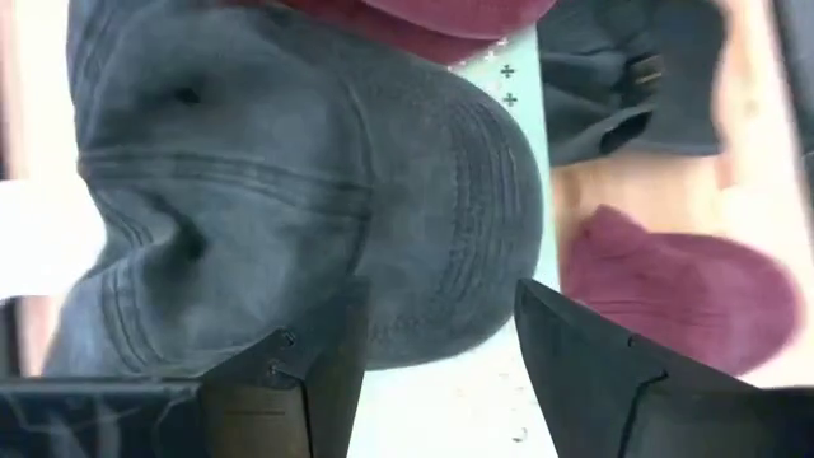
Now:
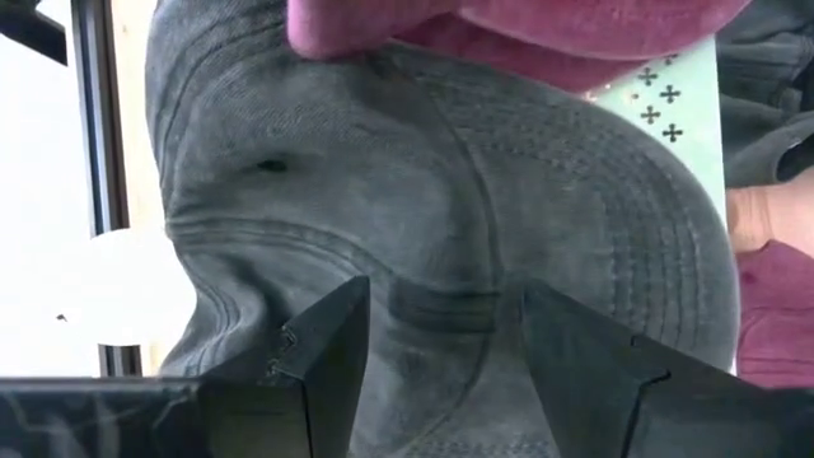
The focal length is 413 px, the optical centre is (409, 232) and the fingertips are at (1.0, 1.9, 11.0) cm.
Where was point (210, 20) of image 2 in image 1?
out of view
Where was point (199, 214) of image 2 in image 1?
[112, 148]
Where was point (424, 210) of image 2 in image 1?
[313, 130]
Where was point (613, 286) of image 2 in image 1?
[456, 190]
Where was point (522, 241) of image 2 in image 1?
[389, 156]
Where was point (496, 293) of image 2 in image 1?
[370, 190]
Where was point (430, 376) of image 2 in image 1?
[318, 251]
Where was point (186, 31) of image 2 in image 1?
out of view
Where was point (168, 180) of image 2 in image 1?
[85, 112]
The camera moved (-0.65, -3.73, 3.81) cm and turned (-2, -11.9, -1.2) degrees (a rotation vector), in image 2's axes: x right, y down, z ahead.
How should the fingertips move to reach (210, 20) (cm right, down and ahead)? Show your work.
Match in image 1: out of view, so can't triangulate
Depth by eye: about 10.7 cm
Right of the camera = (x - centre x) * depth / focal length = (210 - 409) * 10.7 / 413 = -5.2 cm
Down from the camera = (y - centre y) * depth / focal length = (20 - 232) * 10.7 / 413 = -5.5 cm
From the fingertips = (right, down, depth) - fingertips = (-5.2, -5.5, 10.7) - (1.0, 1.9, 11.0) = (-6.2, -7.4, -0.3) cm
Between the fingers? no
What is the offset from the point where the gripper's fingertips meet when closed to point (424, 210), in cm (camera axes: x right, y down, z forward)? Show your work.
Match in image 1: (313, 130)
Lens distortion: small
Corrected for the turn = (313, 130) rotated by (2, 11.9, 1.2) degrees = (402, 116)
Parallax in y = 116 - 210 = -94 px
Pixels from centre = 116 - 232 = -116 px
Depth = (focal length * move down - pixels from centre * move ahead) / parallax = (413 * (-3.73) - (-116) * 3.81) / (-94) = (-1540.49 - (-441.96)) / (-94) = -1098.53 / (-94) = 11.7 cm
Right of the camera = (x - centre x) * depth / focal length = (424 - 409) * 11.7 / 413 = 0.4 cm
Down from the camera = (y - centre y) * depth / focal length = (210 - 232) * 11.7 / 413 = -0.6 cm
From the fingertips = (right, down, depth) - fingertips = (0.4, -0.6, 11.7) - (1.0, 1.9, 11.0) = (-0.6, -2.5, 0.7) cm
Between the fingers? no
